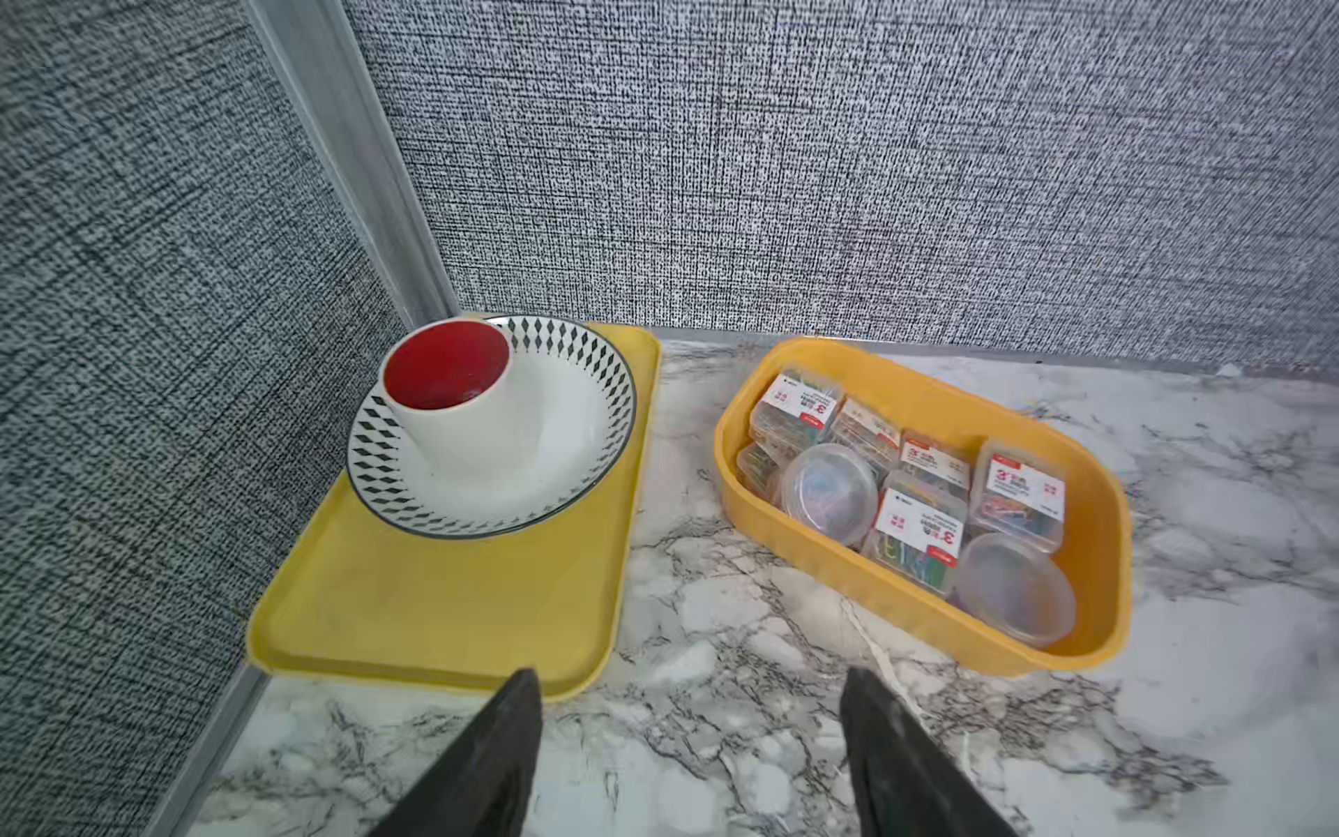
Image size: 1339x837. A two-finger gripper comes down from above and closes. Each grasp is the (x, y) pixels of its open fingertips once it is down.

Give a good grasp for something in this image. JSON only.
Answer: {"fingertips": [[238, 672], [296, 634]]}

